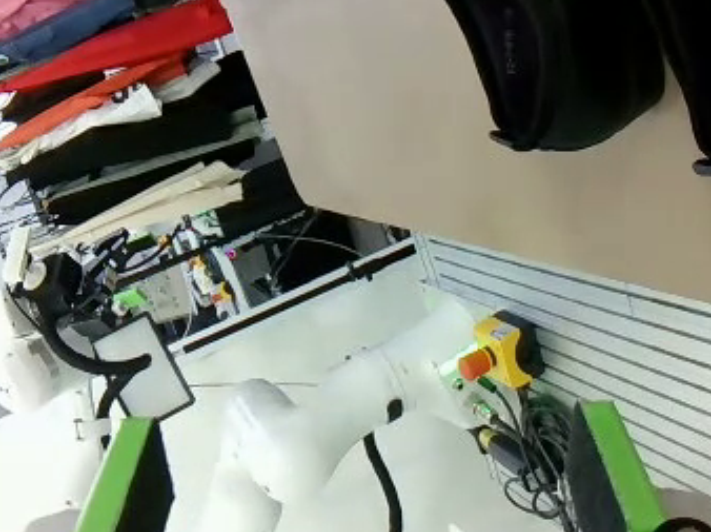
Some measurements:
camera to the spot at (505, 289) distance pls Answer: 1.02m
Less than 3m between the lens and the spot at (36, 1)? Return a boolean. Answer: true
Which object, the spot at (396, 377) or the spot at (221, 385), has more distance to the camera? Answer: the spot at (221, 385)
